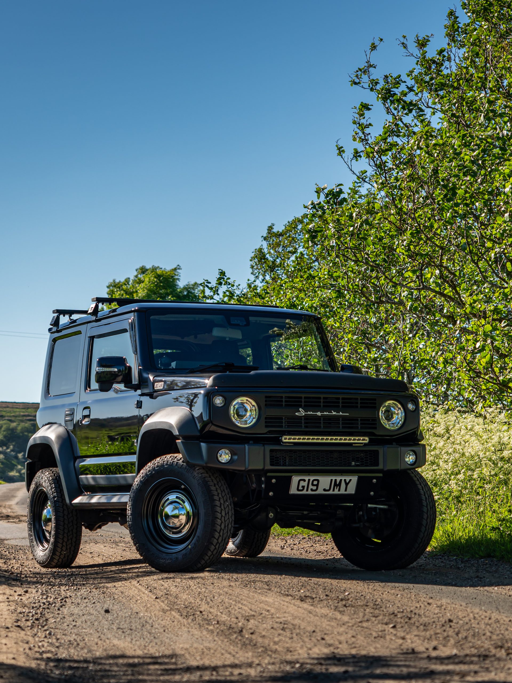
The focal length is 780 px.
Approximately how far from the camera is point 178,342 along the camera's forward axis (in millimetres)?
7391

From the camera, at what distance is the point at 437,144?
11938 mm

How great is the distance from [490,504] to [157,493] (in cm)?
480

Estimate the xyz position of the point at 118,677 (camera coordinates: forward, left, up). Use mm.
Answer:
(3684, 644, -1575)

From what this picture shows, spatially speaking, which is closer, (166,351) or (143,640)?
(143,640)

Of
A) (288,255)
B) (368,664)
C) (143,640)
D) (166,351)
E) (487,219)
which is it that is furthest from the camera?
(288,255)

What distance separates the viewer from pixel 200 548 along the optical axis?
612cm

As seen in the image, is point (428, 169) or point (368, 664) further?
point (428, 169)

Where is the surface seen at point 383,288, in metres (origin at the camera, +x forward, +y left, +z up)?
(14.15, -2.30, 0.96)

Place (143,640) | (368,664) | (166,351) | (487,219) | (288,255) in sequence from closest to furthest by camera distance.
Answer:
(368,664)
(143,640)
(166,351)
(487,219)
(288,255)

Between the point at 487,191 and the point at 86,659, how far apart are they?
9412mm

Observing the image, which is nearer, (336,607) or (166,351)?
(336,607)

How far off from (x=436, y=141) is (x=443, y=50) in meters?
2.34

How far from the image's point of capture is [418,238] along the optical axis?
12273 millimetres

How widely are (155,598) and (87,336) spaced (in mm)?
3623

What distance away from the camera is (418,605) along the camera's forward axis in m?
5.14

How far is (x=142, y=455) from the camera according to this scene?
6977 millimetres

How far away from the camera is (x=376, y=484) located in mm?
6742

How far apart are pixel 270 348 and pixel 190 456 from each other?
1.87m

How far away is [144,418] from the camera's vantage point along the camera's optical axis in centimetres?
702

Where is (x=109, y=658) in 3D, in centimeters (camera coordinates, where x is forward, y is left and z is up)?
(404, 76, -163)

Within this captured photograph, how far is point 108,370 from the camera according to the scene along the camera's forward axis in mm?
7172

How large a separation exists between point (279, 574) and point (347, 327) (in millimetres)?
9970
